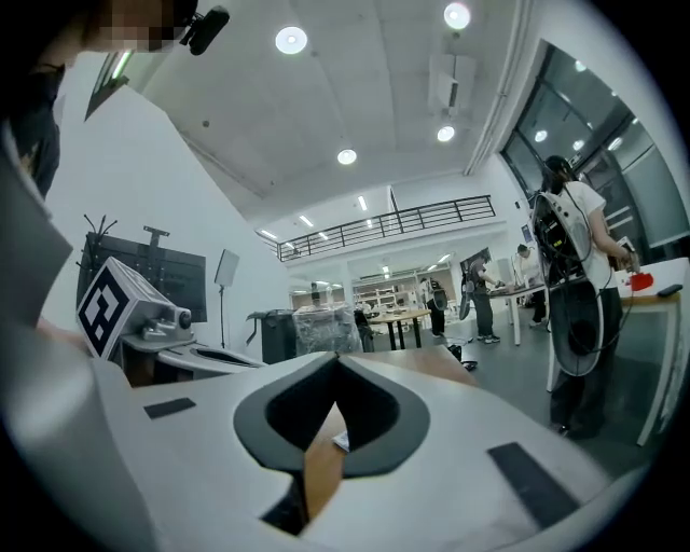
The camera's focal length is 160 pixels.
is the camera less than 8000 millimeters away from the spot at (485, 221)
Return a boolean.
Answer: True
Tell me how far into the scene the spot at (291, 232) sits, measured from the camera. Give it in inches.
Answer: 328.3 inches.
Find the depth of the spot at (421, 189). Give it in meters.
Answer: 5.488 meters.
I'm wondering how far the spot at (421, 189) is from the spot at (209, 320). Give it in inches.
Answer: 282.2 inches.
